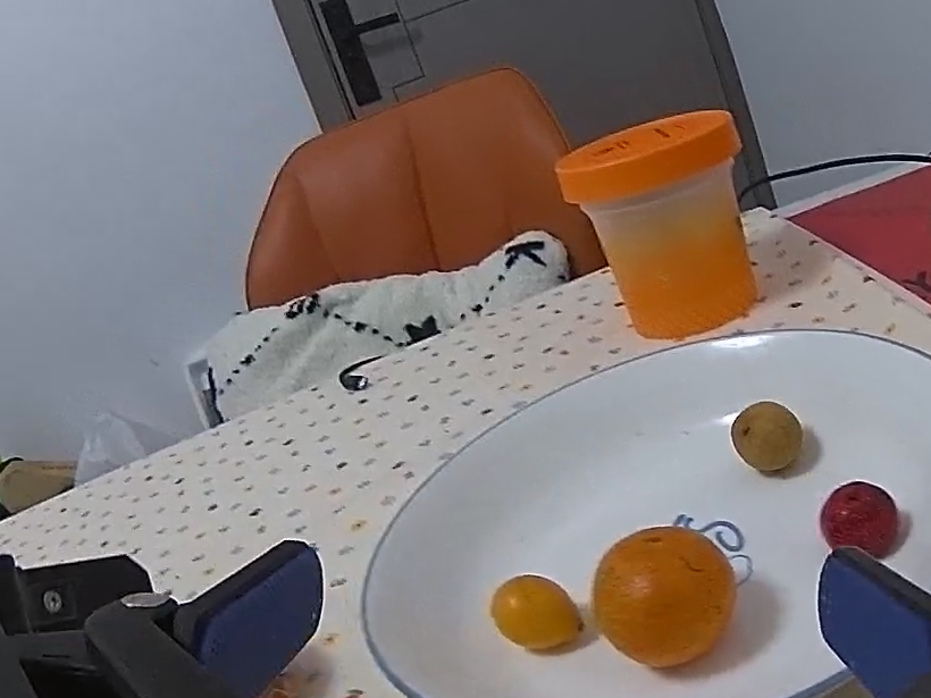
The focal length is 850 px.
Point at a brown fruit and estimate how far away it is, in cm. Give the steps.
Position in the image: (765, 435)
Endpoints: (741, 410), (796, 465)
Span in pixels = √((796 − 741)² + (465 − 410)²) = 78 px
Real span ≈ 2.8 cm
Distance = focal length × real span ÷ span in pixels = 850 × 2.8 ÷ 78 = 30.5 cm
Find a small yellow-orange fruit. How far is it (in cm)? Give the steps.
Position in the image: (535, 610)
Endpoints: (493, 592), (580, 636)
Span in pixels = √((580 − 493)² + (636 − 592)²) = 97 px
Real span ≈ 3.0 cm
Distance = focal length × real span ÷ span in pixels = 850 × 3.0 ÷ 97 = 26.3 cm
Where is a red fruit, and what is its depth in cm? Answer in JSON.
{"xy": [857, 514], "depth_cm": 23.5}
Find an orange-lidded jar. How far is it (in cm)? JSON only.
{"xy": [673, 235], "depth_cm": 43.3}
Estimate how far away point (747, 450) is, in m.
0.291
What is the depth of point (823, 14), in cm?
128.7
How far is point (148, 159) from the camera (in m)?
1.591
